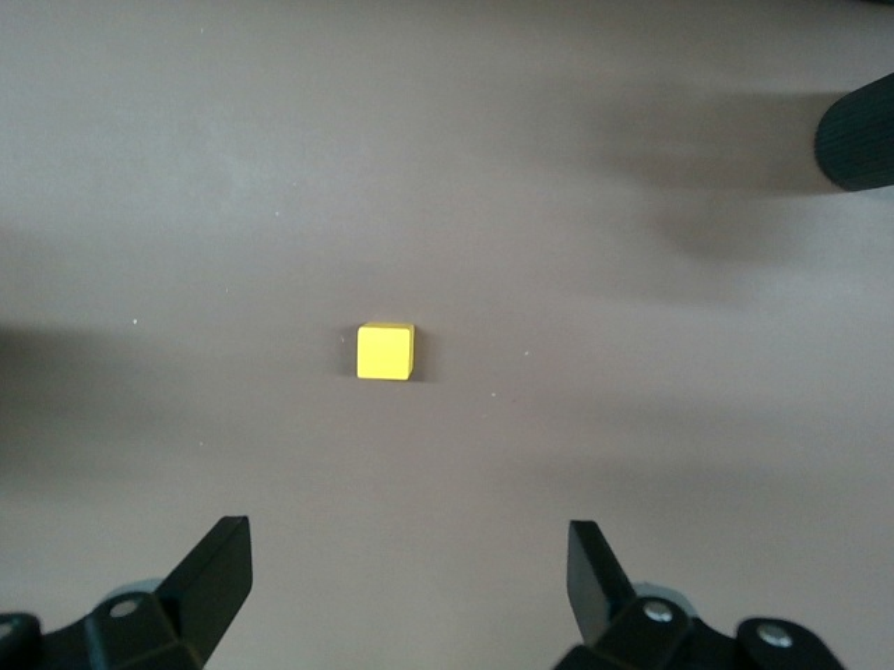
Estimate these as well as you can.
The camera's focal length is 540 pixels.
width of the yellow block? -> 5.4 centimetres, roughly.
